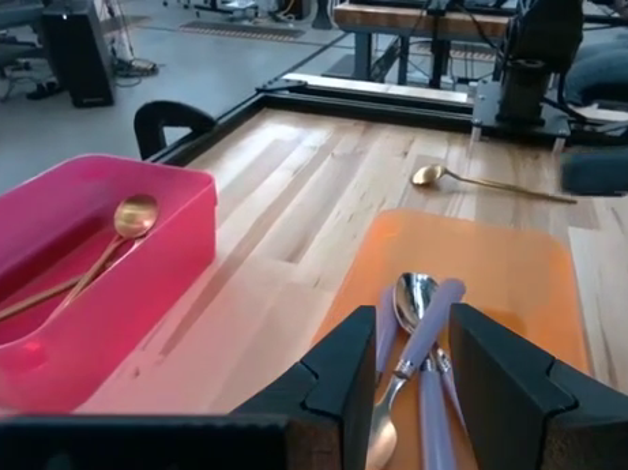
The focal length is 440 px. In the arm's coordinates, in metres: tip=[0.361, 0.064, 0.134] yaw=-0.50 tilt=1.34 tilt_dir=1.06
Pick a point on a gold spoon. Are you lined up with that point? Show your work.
Gold spoon: pixel (431, 172)
Where the gripper would land if lowered straight down: below the image
Error right in the image ≈ 0.053 m
Error up in the image ≈ 0.379 m
Image right, in the arm's axes = (cos(yaw), sin(yaw)) = (cos(-0.50), sin(-0.50)) = (0.878, -0.479)
Image up, in the arm's axes = (-sin(yaw), cos(yaw)) = (0.479, 0.878)
Move = error right * image right + error up * image up = 0.053 * (0.878, -0.479) + 0.379 * (0.479, 0.878) = (0.228, 0.307) m
Target = tip + move = (0.361, 0.064) + (0.228, 0.307) = (0.589, 0.371) m
Distance to move = sqrt(0.228^2 + 0.307^2) = 0.382 m
Lined up (within 0.02 m)? 0.382 >= 0.02, so no
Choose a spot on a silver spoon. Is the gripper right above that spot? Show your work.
Silver spoon: pixel (416, 290)
Where the gripper would land if lowered straight down: below the image
Error right in the image ≈ 0.020 m
Error up in the image ≈ 0.158 m
Image right, in the arm's axes = (cos(yaw), sin(yaw)) = (cos(-0.50), sin(-0.50)) = (0.878, -0.479)
Image up, in the arm's axes = (-sin(yaw), cos(yaw)) = (0.479, 0.878)
Move = error right * image right + error up * image up = 0.020 * (0.878, -0.479) + 0.158 * (0.479, 0.878) = (0.093, 0.129) m
Target = tip + move = (0.361, 0.064) + (0.093, 0.129) = (0.454, 0.193) m
Distance to move = sqrt(0.093^2 + 0.129^2) = 0.159 m
Lined up (within 0.02 m)? 0.159 >= 0.02, so no
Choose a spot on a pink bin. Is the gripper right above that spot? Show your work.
Pink bin: pixel (30, 365)
Where the gripper would land if lowered straight down: below the image
Error right in the image ≈ -0.173 m
Error up in the image ≈ 0.063 m
Image right, in the arm's axes = (cos(yaw), sin(yaw)) = (cos(-0.50), sin(-0.50)) = (0.878, -0.479)
Image up, in the arm's axes = (-sin(yaw), cos(yaw)) = (0.479, 0.878)
Move = error right * image right + error up * image up = -0.173 * (0.878, -0.479) + 0.063 * (0.479, 0.878) = (-0.122, 0.138) m
Target = tip + move = (0.361, 0.064) + (-0.122, 0.138) = (0.239, 0.202) m
Distance to move = sqrt((-0.122)^2 + 0.138^2) = 0.184 m
Lined up (within 0.02 m)? 0.184 >= 0.02, so no
